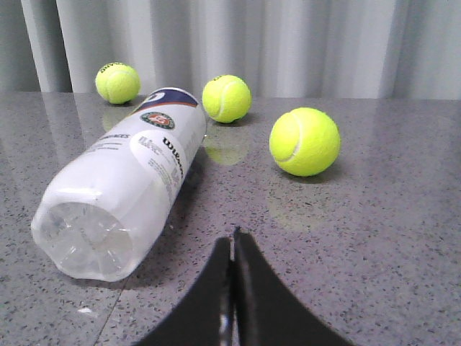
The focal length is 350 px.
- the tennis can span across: 6.8 centimetres
